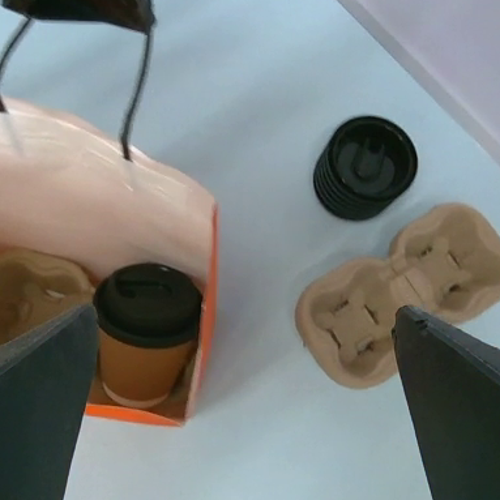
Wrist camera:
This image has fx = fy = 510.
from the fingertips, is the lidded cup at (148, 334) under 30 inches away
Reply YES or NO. YES
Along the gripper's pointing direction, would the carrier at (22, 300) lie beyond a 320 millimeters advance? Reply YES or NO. NO
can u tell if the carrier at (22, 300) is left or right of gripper left
